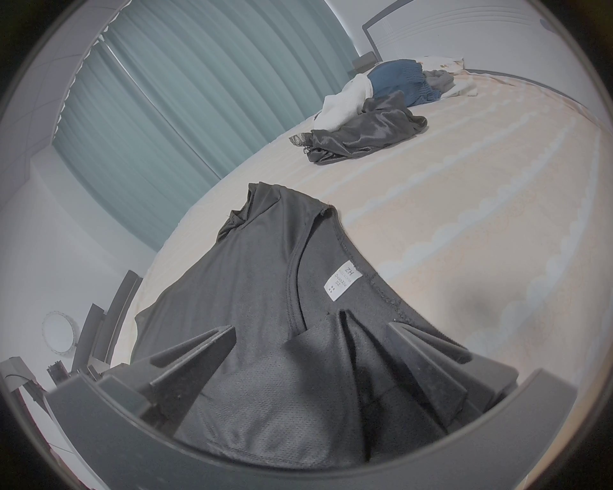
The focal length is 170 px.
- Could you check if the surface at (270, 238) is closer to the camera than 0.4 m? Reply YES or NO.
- YES
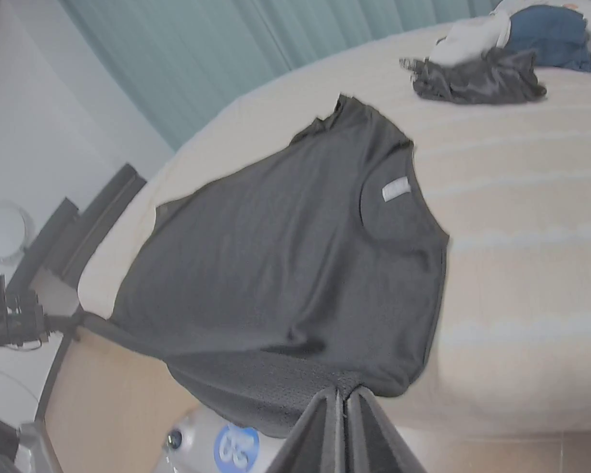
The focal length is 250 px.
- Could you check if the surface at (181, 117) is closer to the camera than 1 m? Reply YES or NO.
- NO
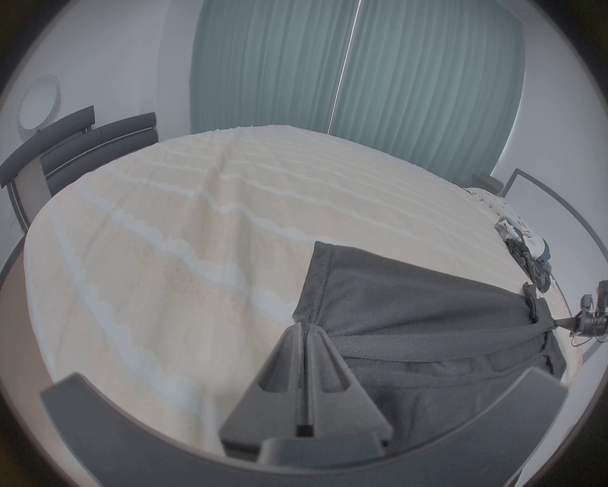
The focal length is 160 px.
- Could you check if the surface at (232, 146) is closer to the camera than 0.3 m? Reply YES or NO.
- NO
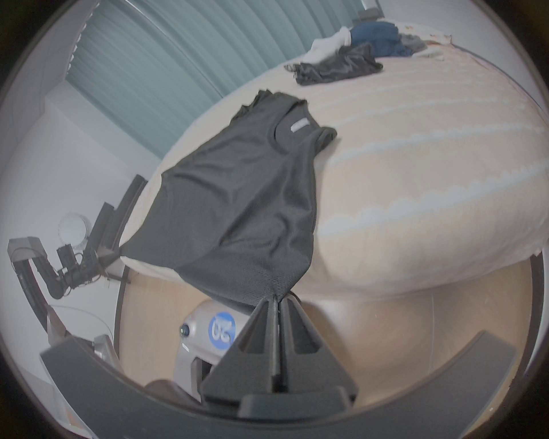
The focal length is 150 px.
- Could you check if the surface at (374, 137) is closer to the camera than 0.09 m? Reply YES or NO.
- NO
